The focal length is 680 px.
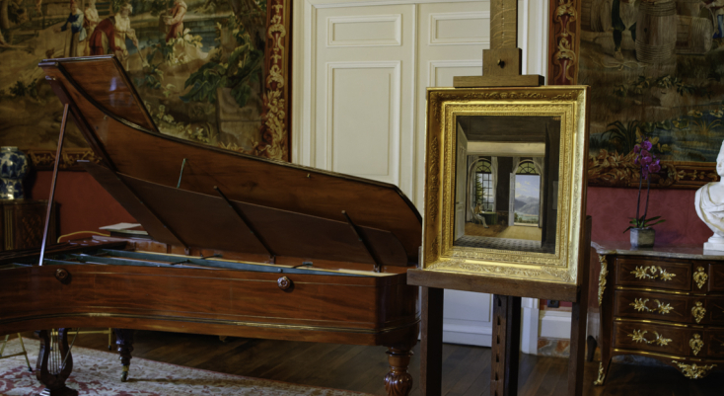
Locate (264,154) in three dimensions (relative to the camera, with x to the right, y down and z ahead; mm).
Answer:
(-785, -349, 5419)

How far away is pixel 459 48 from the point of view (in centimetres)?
506

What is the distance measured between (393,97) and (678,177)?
6.75 feet

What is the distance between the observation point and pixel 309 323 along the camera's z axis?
2921mm

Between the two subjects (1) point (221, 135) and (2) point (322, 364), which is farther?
(1) point (221, 135)

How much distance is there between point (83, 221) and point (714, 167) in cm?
499

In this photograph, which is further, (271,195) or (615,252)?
(615,252)

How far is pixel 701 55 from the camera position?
4.60 metres

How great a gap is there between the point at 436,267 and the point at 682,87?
3.47m

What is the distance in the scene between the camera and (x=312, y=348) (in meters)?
4.98

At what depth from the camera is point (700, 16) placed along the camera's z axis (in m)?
4.59

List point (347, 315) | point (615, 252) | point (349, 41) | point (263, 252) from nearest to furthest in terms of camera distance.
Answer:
point (347, 315), point (263, 252), point (615, 252), point (349, 41)

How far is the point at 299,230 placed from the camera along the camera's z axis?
3270mm

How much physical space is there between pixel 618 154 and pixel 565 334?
1314 mm

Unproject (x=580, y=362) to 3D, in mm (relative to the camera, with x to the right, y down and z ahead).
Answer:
(577, 437, 1820)

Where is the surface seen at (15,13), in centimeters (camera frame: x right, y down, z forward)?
(-303, -161, 579)

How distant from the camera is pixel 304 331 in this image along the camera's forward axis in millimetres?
2922

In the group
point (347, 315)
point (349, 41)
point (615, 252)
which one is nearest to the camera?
point (347, 315)

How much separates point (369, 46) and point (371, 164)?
2.95 ft

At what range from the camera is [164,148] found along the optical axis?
3145 mm

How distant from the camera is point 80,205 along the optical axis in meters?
5.89

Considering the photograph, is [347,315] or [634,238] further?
[634,238]

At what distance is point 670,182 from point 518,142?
3331 mm
